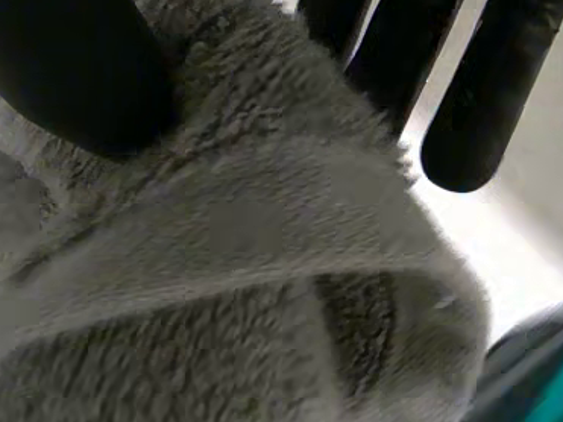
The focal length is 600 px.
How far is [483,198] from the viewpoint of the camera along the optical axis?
0.584 m

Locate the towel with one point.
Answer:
(176, 390)

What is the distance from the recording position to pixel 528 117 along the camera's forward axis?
57.6 centimetres

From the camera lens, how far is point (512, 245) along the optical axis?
546mm

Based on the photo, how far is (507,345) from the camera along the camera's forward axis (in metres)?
0.383

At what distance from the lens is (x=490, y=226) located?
0.546 m

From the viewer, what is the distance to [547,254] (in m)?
0.580

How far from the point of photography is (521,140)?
0.586 metres
